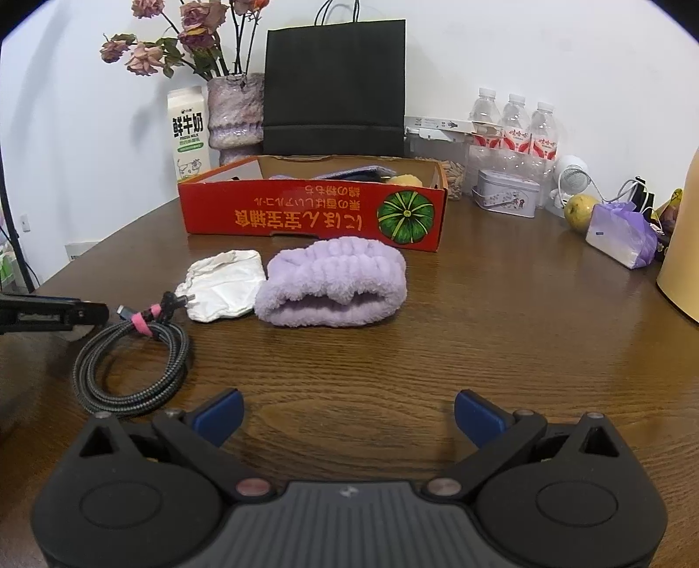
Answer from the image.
- What depth does the camera see the point at [269, 411] at? [cm] Return JSON.
- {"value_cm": 16.5}
- nearer the camera? the point at [347, 542] or the point at [587, 182]
Return JSON.
- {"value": "point at [347, 542]"}
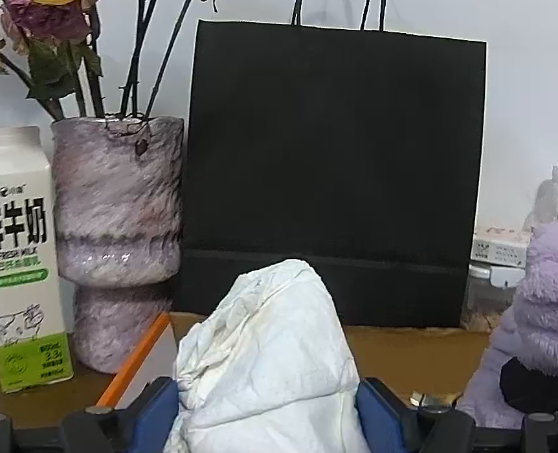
- What depth does the camera see the point at [492, 183] at? [cm] Return JSON.
- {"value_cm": 51.3}
- nearer the camera? the point at [509, 230] or the point at [504, 441]
Return JSON.
- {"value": "point at [504, 441]"}
